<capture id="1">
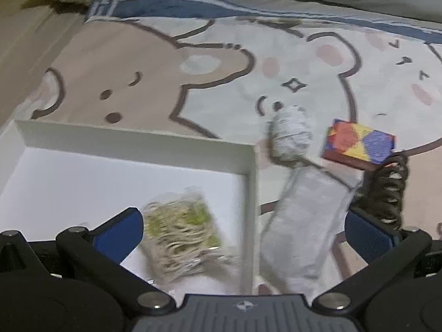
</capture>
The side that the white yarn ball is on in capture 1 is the right.
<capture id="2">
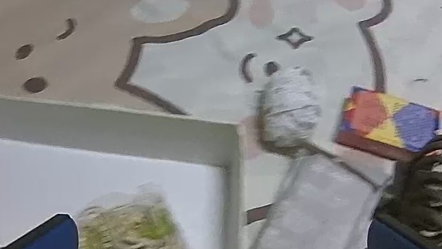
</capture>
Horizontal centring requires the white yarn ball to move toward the left.
